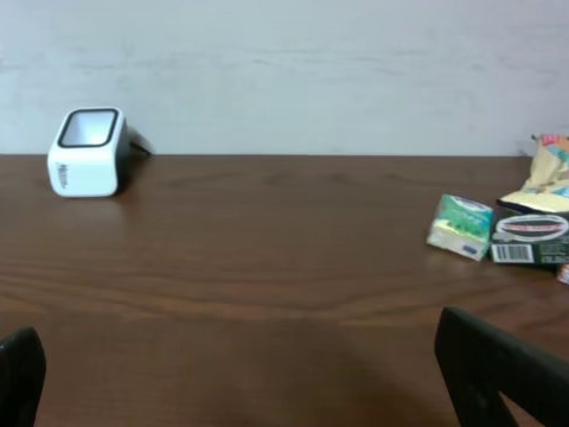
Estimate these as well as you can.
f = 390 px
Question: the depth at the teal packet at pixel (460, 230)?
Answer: roughly 14.8 in

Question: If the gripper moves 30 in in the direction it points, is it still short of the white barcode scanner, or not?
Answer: no

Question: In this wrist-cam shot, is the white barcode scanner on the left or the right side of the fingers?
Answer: left

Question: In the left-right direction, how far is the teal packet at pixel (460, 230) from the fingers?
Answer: 8.9 in to the right

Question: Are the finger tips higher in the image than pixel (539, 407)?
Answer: yes

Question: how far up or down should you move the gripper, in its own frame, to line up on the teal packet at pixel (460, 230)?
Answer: 4.0 in down

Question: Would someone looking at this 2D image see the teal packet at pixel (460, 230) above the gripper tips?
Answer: yes

